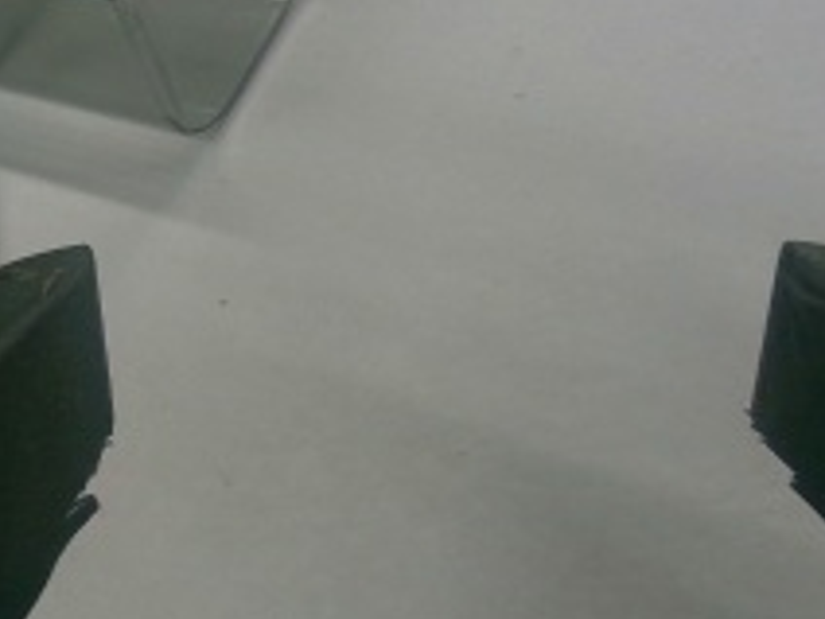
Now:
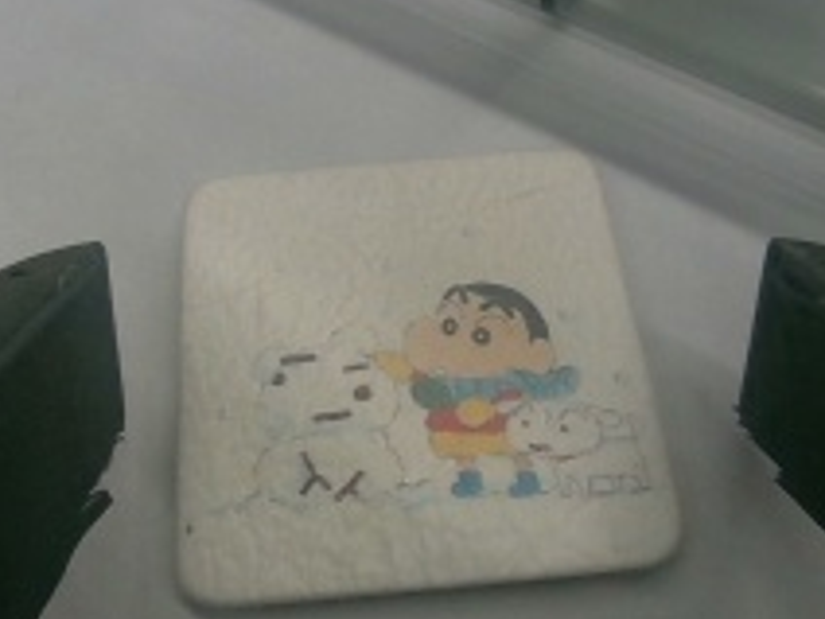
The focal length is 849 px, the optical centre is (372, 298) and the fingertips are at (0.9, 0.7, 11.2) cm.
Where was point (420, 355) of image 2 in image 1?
out of view
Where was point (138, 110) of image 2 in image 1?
out of view
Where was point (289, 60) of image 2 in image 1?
out of view
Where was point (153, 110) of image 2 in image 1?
out of view
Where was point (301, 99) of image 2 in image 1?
out of view
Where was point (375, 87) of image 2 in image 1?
out of view
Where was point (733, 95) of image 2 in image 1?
[91, 107]
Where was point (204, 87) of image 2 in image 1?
out of view
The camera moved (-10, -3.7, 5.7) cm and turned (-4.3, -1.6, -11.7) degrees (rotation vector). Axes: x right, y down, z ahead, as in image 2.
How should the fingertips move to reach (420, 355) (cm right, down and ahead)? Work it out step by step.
Match in image 1: out of view, so can't triangulate
Estimated depth ~ 10.4 cm
Right of the camera = (x - centre x) * depth / focal length = (420 - 372) * 10.4 / 849 = 0.6 cm
Down from the camera = (y - centre y) * depth / focal length = (355 - 298) * 10.4 / 849 = 0.7 cm
From the fingertips = (right, down, depth) - fingertips = (0.6, 0.7, 10.4) - (0.9, 0.7, 11.2) = (-0.3, 0.0, -0.8) cm
If I closed now, would that point be between the fingertips? yes
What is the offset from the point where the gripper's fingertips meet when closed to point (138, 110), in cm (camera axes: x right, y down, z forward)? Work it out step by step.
Match in image 1: out of view, so can't triangulate
Estimated depth ~ 13.1 cm
Right of the camera = (x - centre x) * depth / focal length = (138 - 372) * 13.1 / 849 = -3.6 cm
Down from the camera = (y - centre y) * depth / focal length = (110 - 298) * 13.1 / 849 = -2.9 cm
From the fingertips = (right, down, depth) - fingertips = (-3.6, -2.9, 13.1) - (0.9, 0.7, 11.2) = (-4.5, -3.6, 1.9) cm
If I closed now, would that point be between the fingertips? no
